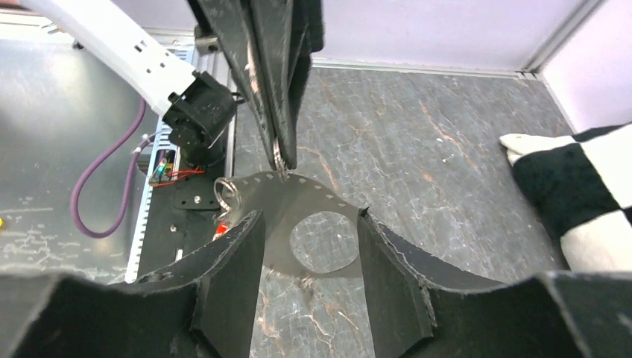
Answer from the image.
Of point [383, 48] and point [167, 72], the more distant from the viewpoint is point [383, 48].
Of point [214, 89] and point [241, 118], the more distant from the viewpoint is point [241, 118].
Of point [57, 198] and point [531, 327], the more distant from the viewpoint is point [57, 198].
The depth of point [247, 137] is 56 cm.
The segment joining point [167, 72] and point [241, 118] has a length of 20 cm.
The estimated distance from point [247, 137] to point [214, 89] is 15 cm.
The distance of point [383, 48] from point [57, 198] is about 68 cm.
